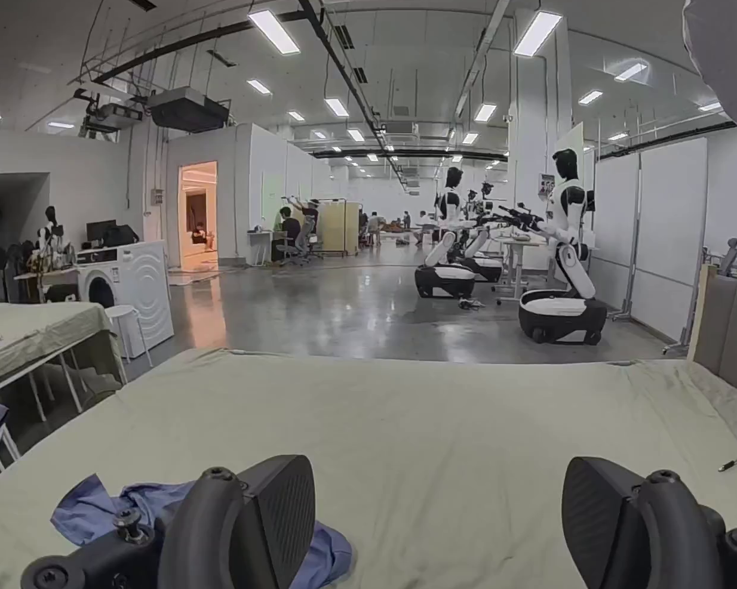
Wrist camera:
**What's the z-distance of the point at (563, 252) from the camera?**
234.7 centimetres from the camera.

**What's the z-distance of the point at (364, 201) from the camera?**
810.1 centimetres from the camera.

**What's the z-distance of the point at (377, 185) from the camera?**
802.0 centimetres from the camera.

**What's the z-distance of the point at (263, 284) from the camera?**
524.9 centimetres from the camera.

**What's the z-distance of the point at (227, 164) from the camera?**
685.9 centimetres from the camera.

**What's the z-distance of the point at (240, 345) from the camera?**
271.1 centimetres from the camera.

